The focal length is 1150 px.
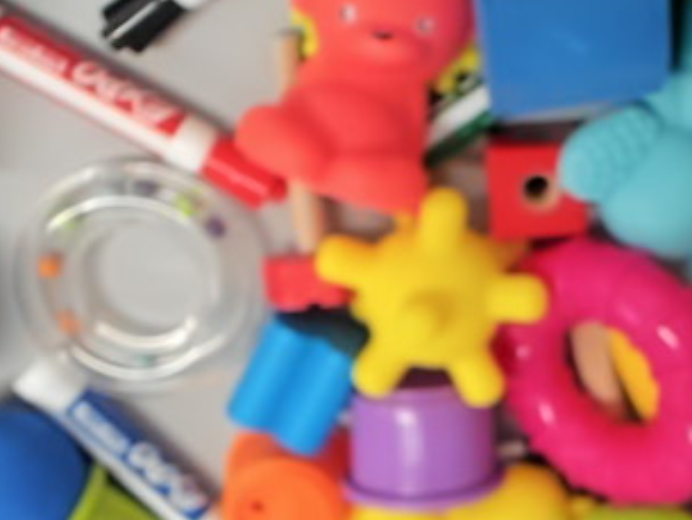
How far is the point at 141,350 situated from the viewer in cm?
42.8

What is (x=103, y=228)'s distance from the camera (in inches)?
16.33

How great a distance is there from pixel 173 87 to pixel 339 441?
13.9 centimetres

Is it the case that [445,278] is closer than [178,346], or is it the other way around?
[445,278]

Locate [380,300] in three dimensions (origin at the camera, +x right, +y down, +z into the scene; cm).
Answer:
(1.1, 1.3, 37.3)

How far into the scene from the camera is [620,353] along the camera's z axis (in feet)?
1.274

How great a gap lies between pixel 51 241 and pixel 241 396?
0.086 meters

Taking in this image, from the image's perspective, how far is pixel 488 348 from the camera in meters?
0.398

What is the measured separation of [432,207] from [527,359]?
7.0cm

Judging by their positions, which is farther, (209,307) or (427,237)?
(209,307)

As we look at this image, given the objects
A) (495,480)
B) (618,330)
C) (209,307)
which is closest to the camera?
(618,330)

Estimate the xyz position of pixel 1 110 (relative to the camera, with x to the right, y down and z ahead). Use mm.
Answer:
(-116, -51, 410)

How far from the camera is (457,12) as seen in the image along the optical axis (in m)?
0.354

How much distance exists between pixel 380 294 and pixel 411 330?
0.021 meters

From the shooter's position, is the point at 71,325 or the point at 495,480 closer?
the point at 495,480

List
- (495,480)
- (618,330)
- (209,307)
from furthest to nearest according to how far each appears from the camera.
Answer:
(209,307) > (495,480) > (618,330)

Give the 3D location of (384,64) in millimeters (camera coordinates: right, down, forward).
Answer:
(12, -59, 350)

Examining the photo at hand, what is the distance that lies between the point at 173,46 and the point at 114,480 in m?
0.164

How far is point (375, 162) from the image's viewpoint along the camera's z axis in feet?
1.137

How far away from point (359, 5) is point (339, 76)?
23 mm

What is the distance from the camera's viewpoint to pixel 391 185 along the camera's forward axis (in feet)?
1.136

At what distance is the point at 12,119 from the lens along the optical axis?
16.19 inches

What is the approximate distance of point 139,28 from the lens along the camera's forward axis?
380mm
